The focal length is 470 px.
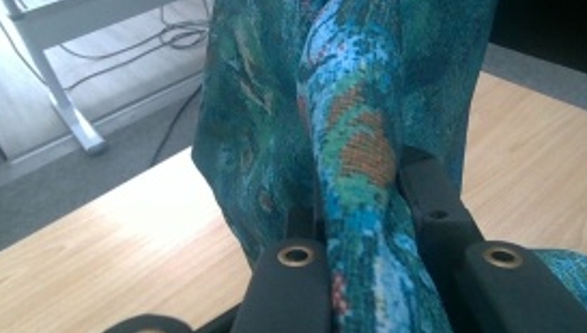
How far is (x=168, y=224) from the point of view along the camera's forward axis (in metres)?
0.460

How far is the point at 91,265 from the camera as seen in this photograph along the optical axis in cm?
43.5

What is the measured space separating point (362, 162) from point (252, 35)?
0.223ft

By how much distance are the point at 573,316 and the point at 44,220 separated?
62.32 inches

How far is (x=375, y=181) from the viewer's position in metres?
0.080

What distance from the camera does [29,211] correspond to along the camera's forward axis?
147.9cm

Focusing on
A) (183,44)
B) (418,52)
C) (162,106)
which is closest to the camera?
(418,52)

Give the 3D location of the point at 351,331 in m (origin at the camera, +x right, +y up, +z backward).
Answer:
(0.008, -0.023, -0.063)

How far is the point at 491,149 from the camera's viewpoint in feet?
1.557

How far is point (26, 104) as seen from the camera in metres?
1.975

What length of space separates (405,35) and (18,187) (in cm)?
173.2

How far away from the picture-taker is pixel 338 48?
9.2 cm

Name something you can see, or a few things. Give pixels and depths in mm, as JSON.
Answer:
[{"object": "cloth", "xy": [347, 99], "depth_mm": 86}]

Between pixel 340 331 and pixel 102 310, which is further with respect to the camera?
pixel 102 310

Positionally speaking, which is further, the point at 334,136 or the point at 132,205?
the point at 132,205

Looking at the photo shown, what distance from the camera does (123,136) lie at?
1.717m

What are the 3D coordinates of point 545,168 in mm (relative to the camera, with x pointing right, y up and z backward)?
(249, -2, -443)

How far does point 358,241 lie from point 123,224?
17.12 inches
